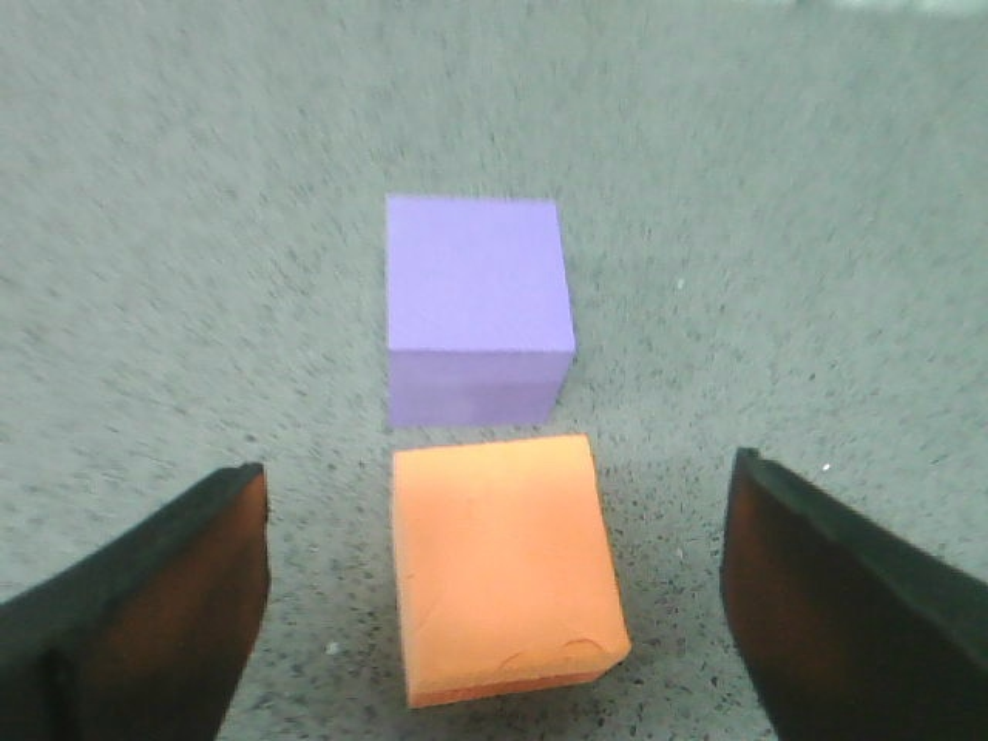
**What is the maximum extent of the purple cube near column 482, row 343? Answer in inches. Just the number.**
3.3

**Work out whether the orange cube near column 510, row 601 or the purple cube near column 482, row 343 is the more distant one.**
purple cube

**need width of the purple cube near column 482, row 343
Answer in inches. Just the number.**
2.3

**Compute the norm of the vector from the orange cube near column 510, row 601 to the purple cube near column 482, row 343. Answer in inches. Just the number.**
3.1

